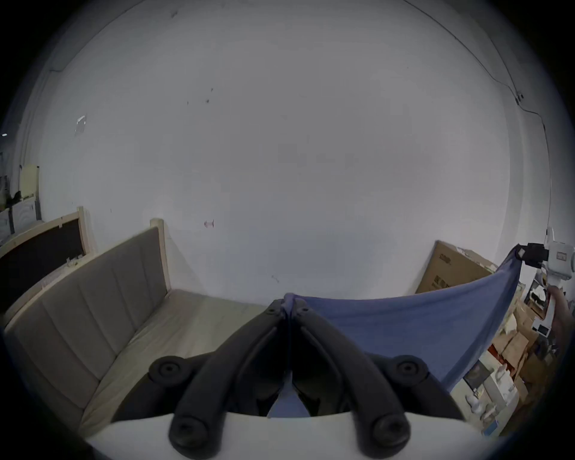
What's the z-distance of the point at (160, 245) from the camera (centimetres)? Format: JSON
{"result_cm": 68.2}

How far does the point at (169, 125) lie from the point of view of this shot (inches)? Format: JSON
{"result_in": 21.7}

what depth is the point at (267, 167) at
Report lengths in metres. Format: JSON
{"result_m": 0.641}

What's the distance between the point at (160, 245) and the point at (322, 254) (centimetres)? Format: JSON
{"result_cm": 78.4}

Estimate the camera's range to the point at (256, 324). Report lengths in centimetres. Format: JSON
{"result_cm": 7.9}

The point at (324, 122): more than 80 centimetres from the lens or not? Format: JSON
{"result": false}

